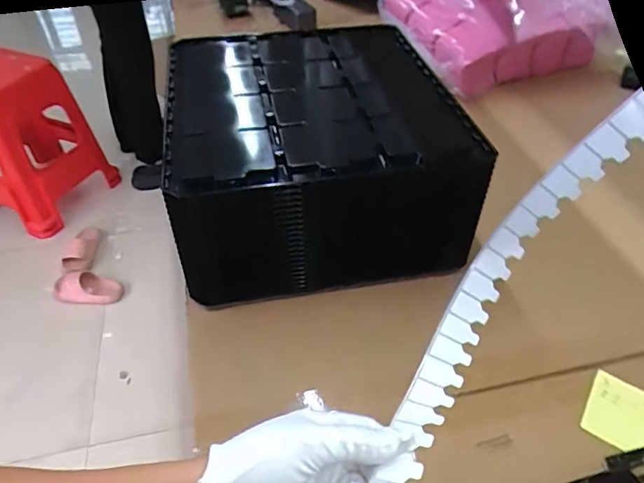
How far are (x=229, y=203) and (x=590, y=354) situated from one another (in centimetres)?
45.7

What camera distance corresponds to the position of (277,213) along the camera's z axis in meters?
0.524

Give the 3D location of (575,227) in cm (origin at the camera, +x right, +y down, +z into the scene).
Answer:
(27.4, -1.5, 54.5)

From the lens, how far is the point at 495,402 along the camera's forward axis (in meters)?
0.508

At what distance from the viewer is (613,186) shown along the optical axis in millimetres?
536

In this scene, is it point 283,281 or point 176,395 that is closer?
point 283,281

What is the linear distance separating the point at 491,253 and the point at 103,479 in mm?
311

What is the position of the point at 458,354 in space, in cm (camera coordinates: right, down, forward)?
(9.9, 8.2, 36.7)

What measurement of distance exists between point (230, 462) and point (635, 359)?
460 mm

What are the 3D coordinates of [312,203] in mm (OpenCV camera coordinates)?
(-9, -39, 521)

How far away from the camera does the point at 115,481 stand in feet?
1.019

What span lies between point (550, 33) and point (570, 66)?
10.9cm

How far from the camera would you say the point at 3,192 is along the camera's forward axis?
4.977 feet

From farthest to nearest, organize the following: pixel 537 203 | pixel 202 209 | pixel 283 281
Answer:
pixel 283 281, pixel 202 209, pixel 537 203

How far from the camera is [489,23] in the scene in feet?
3.083

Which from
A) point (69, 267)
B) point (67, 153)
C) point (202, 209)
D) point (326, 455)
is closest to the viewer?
point (326, 455)

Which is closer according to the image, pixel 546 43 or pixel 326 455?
pixel 326 455

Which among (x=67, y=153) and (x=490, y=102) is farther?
(x=67, y=153)

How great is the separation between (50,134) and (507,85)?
140.1cm

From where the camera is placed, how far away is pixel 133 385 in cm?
138.2

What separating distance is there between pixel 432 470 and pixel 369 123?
364 millimetres

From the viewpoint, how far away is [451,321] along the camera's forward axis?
379mm

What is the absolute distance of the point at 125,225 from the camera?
5.392ft
